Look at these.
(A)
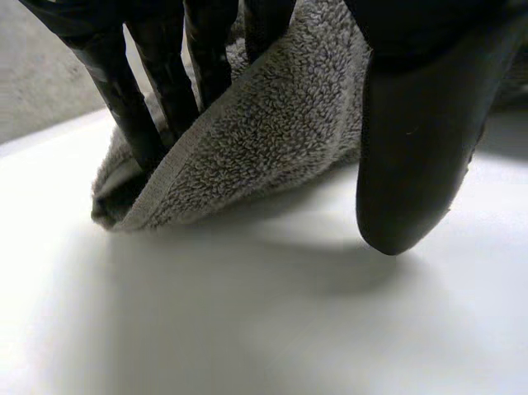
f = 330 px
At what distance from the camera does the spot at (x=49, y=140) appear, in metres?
0.439
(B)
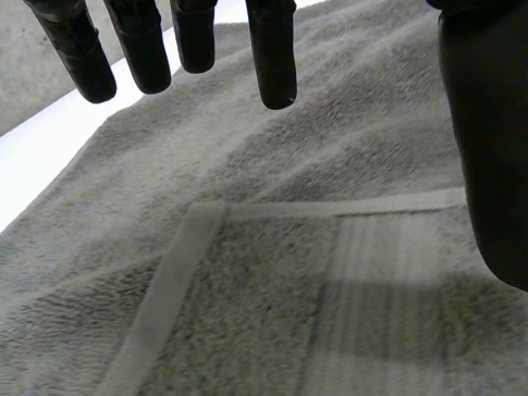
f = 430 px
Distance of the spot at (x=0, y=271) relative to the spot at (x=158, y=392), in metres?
0.144
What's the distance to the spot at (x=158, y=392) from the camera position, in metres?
0.125
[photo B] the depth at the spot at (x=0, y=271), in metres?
0.222
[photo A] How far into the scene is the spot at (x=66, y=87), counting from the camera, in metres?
0.564
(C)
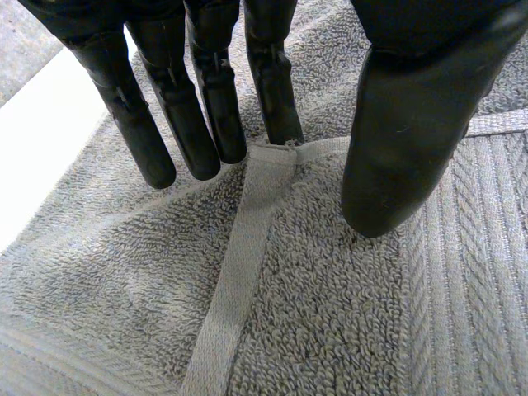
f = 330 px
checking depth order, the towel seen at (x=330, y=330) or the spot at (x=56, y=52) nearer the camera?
towel seen at (x=330, y=330)
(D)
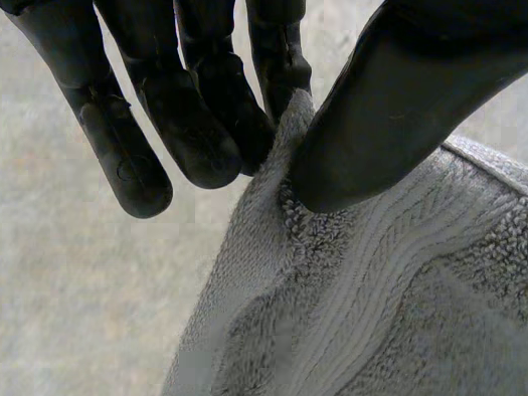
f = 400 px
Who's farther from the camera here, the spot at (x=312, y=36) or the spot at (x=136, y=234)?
spot at (x=312, y=36)
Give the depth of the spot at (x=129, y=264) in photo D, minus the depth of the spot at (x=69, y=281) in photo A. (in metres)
0.413
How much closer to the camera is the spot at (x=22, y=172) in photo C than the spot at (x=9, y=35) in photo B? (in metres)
0.280
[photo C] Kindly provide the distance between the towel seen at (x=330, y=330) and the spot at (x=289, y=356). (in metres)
0.013
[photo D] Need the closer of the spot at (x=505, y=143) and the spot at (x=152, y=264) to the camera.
spot at (x=152, y=264)
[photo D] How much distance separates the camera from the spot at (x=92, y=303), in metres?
0.571
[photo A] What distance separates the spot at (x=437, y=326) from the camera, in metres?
0.132
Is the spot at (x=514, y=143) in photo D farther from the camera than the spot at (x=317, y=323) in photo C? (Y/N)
Y
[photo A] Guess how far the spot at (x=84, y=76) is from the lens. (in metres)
0.584
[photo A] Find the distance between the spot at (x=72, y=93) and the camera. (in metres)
0.573
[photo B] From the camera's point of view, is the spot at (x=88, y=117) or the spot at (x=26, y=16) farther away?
spot at (x=26, y=16)
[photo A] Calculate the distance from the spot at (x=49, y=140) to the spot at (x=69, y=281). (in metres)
0.343
